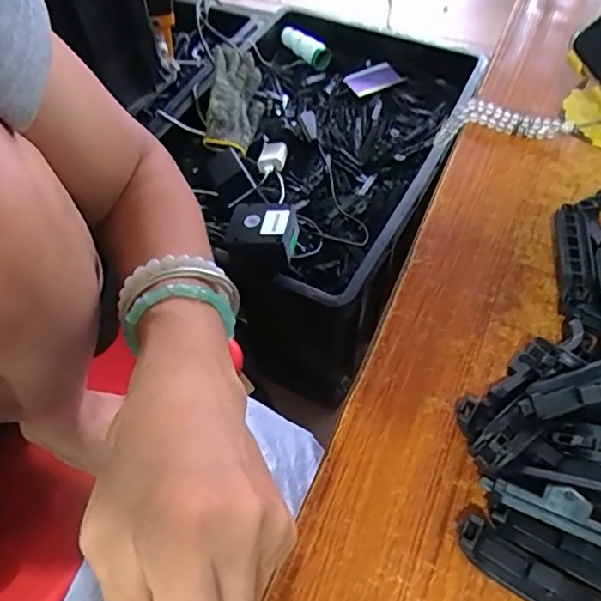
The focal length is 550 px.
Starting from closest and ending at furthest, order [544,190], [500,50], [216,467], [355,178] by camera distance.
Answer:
[216,467] → [544,190] → [500,50] → [355,178]

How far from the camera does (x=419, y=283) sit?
13.23 inches

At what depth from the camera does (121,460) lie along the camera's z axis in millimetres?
190

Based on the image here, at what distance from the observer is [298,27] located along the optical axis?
3.513 ft

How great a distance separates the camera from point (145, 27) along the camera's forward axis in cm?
86.4

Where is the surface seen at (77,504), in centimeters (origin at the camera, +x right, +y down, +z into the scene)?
(-19.1, 17.5, 47.2)

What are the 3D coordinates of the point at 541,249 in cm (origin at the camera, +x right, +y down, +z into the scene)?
(15.3, -3.2, 34.9)

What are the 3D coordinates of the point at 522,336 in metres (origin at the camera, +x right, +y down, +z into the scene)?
(0.126, 0.021, 0.313)

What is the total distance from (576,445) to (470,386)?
58mm

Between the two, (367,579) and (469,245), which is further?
(469,245)

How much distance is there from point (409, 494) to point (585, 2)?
489 millimetres

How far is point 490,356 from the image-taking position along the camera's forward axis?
30.8 cm

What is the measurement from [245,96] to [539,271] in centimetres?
74.6

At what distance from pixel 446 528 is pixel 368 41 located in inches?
38.91

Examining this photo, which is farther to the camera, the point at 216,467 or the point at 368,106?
the point at 368,106

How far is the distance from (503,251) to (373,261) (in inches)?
13.92

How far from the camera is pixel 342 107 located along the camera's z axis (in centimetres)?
97.2

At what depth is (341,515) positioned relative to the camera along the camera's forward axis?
262 millimetres

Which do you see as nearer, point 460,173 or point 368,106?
point 460,173

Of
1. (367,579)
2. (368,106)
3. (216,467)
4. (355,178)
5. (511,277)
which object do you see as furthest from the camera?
(368,106)

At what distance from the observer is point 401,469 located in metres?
0.27

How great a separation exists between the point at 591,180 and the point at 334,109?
2.154 ft

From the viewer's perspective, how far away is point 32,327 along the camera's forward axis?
9.56 inches
